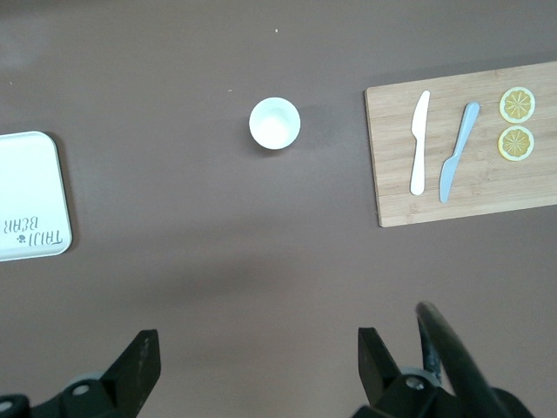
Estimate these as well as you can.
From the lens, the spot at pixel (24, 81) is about 58.3 cm away.
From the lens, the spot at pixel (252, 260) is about 60.4 cm away.
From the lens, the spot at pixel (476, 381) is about 9.5 cm away.
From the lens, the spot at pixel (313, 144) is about 58.4 cm away.
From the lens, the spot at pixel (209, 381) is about 62.7 cm away.
